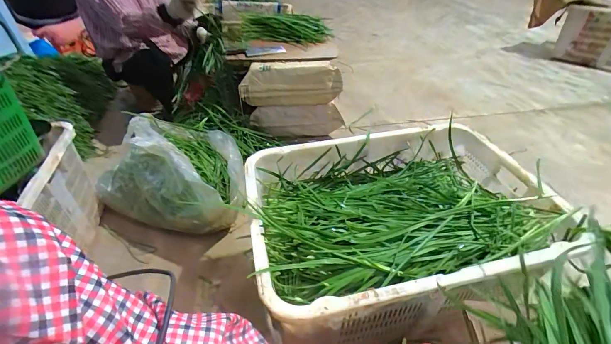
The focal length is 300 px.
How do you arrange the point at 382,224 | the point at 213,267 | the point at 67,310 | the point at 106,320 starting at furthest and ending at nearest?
1. the point at 213,267
2. the point at 382,224
3. the point at 106,320
4. the point at 67,310

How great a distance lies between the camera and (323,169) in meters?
0.916

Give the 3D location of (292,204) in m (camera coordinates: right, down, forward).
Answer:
(-0.037, 0.090, 0.841)

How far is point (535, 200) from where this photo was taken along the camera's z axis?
0.687 metres

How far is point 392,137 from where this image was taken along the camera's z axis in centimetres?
90.3

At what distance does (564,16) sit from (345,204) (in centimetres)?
232.2

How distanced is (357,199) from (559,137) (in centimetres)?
125.7

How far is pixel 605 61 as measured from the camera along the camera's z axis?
2.035 m

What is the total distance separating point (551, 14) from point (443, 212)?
7.079 feet

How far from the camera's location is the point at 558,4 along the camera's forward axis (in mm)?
1949

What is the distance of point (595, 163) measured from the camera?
133.1 centimetres

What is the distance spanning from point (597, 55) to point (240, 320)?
277.7 centimetres

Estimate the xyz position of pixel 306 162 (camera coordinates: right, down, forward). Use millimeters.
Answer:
(4, -27, 887)

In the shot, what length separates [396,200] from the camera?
0.836 meters

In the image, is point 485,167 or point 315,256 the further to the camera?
point 485,167

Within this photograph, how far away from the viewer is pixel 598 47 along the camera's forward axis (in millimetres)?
1991

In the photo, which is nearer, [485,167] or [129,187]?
[485,167]

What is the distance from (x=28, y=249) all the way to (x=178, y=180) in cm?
84.9

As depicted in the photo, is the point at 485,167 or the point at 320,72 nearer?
the point at 485,167

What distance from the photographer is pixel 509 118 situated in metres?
1.569

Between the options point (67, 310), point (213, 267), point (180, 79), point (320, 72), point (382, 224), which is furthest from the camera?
point (180, 79)

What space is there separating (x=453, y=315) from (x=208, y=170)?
92.7cm

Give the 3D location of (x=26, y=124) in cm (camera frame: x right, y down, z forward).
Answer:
(-75.7, -12.9, 82.7)
